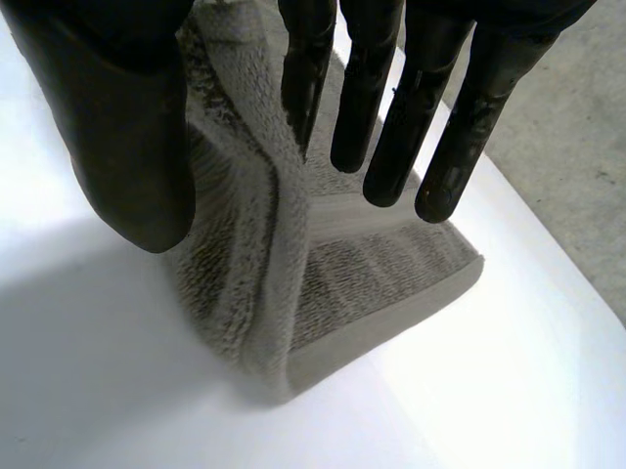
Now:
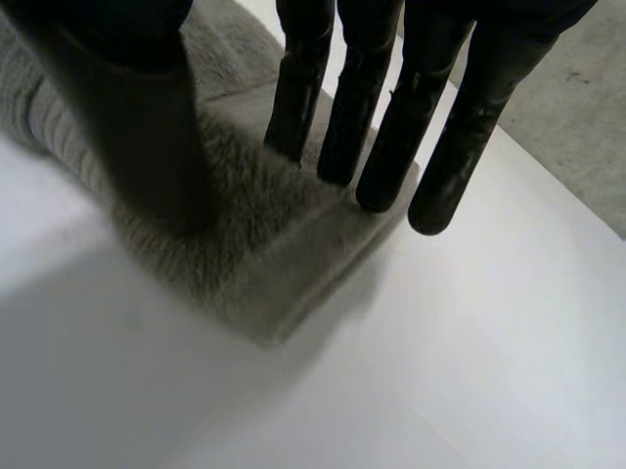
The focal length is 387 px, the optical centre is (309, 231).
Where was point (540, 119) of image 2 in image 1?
[565, 206]
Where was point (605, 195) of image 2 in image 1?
[614, 284]
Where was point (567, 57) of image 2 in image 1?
[598, 157]
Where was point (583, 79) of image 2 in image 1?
[610, 180]
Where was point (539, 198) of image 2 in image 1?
[554, 282]
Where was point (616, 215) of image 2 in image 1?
[621, 304]
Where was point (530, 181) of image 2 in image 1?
[548, 263]
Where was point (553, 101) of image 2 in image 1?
[579, 192]
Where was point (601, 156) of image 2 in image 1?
[615, 249]
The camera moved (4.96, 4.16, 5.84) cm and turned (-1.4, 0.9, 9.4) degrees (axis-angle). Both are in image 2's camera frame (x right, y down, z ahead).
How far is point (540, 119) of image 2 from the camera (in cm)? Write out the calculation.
In image 1: (565, 206)
Lens distortion: small
Without the rotation = (565, 206) rotated by (1.4, -0.9, -9.4) degrees = (549, 156)
Parallax in y = 156 - 119 = 37 px
Pixels from centre = 156 - 231 = -75 px
Depth = (focal length × move down - pixels from centre × move ahead) / parallax = (387 × 4.16 - (-75) × 5.84) / 37 = (1609.92 - (-438)) / 37 = 2047.92 / 37 = 55.3 cm
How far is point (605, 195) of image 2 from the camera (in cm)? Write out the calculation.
In image 1: (614, 284)
Lens distortion: small
Without the rotation = (614, 284) rotated by (1.4, -0.9, -9.4) degrees = (608, 225)
Parallax in y = 225 - 195 = 30 px
Pixels from centre = 225 - 231 = -6 px
Depth = (focal length × move down - pixels from centre × move ahead) / parallax = (387 × 4.16 - (-6) × 5.84) / 30 = (1609.92 - (-35.04)) / 30 = 1644.96 / 30 = 54.8 cm
